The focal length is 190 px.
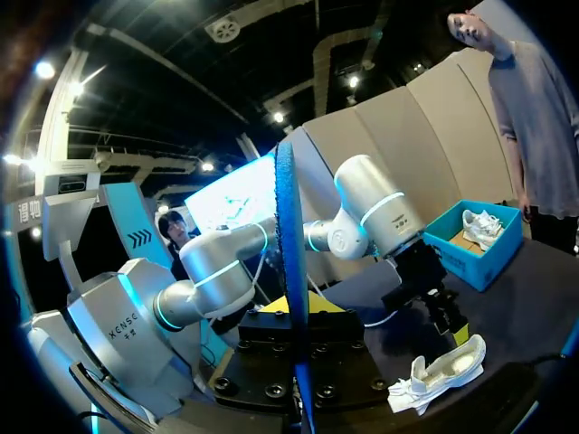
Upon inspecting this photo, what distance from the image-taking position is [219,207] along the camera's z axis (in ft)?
5.67

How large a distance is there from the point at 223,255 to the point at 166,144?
17.530 ft

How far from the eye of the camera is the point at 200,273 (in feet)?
1.12

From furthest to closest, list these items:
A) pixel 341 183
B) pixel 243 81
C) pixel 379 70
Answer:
pixel 379 70 → pixel 243 81 → pixel 341 183

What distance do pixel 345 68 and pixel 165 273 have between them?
19.047ft

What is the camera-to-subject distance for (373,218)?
0.956 ft

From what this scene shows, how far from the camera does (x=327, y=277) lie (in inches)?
92.00

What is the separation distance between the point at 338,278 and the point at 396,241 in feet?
7.03

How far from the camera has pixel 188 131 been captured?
3.95 m

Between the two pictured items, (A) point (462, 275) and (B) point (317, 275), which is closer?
(A) point (462, 275)

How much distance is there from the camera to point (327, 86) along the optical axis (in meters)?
4.46

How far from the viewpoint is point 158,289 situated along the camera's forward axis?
41.0cm

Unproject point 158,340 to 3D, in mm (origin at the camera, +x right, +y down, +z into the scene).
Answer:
(-316, 260, 266)

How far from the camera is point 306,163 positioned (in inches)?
73.67

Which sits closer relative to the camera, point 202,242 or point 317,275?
point 202,242

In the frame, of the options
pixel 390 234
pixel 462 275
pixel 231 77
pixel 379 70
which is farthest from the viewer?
pixel 379 70

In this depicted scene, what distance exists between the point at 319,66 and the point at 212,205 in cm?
442.4

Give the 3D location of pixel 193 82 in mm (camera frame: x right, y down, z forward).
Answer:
(-2252, -2881, 2640)

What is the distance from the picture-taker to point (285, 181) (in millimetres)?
66

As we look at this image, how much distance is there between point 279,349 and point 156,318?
516 mm

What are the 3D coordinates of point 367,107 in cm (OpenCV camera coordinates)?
(74.4, -131.4, 179.3)

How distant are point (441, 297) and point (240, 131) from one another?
20.128ft

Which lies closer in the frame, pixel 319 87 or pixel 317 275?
pixel 317 275
